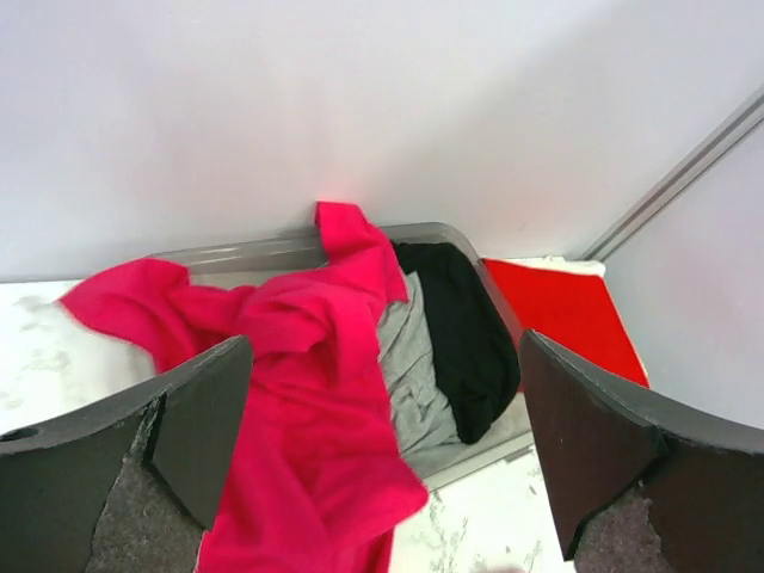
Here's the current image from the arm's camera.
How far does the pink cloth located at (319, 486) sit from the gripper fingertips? 0.320m.
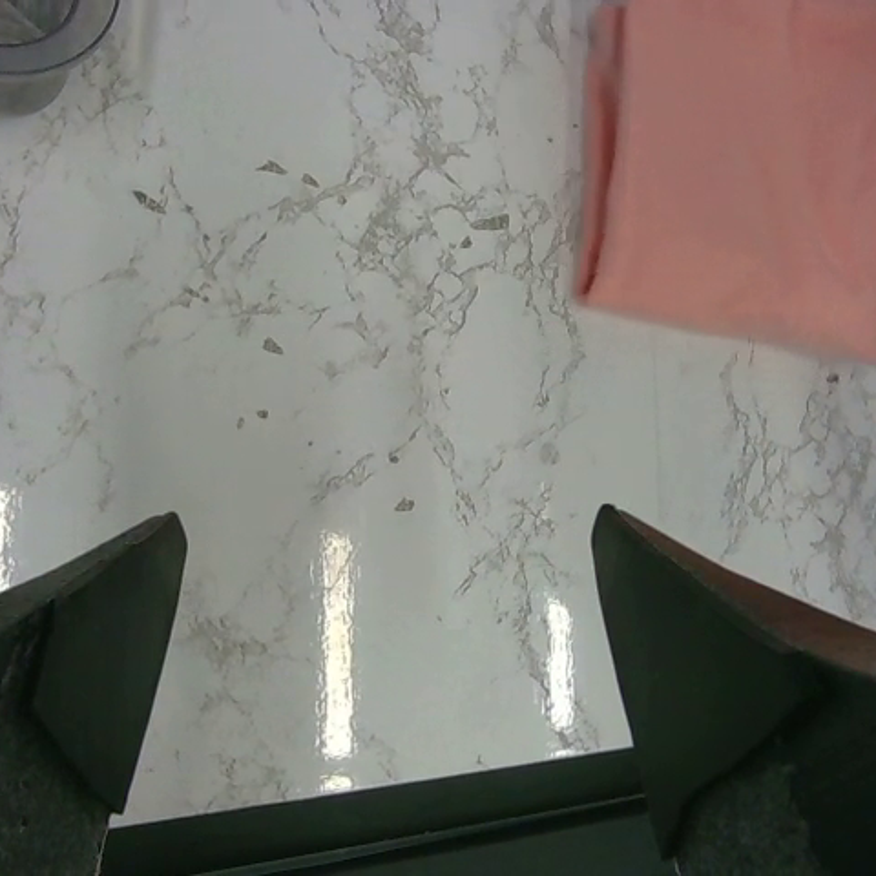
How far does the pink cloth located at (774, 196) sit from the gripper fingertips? 0.427m.
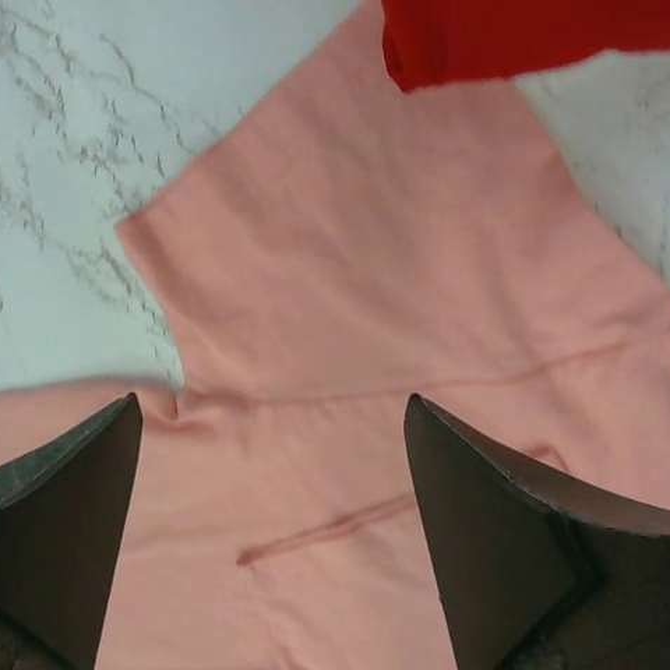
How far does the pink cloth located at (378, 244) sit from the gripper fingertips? 0.125m.
